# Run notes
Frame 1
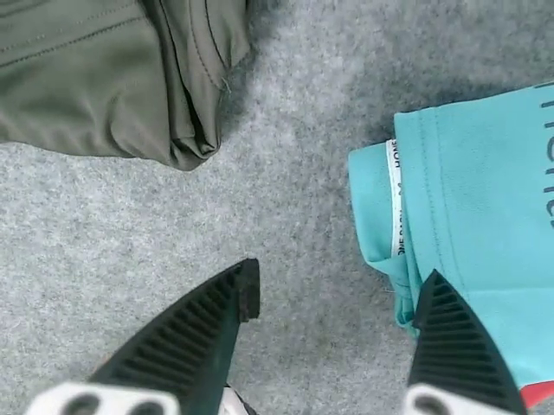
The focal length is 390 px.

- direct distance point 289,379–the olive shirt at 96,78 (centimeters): 22.2
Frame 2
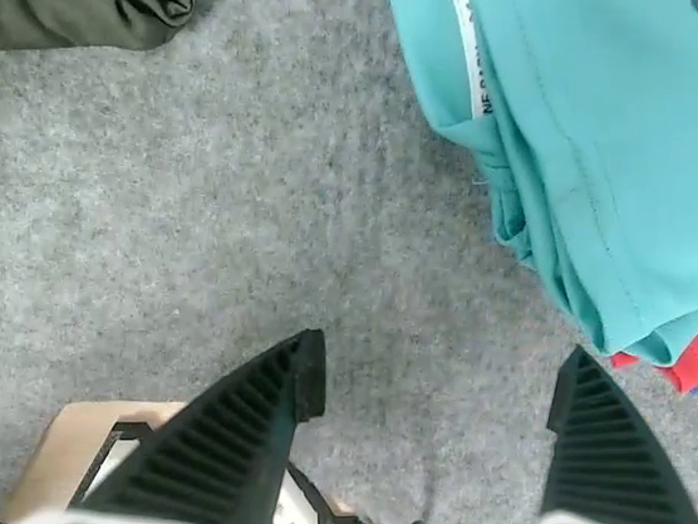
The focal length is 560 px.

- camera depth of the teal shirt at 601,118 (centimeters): 16.0
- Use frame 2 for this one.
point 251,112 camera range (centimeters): 21.7
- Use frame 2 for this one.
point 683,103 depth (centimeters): 16.0
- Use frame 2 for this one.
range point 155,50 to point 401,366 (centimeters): 15.8
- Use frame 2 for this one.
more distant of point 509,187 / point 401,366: point 401,366
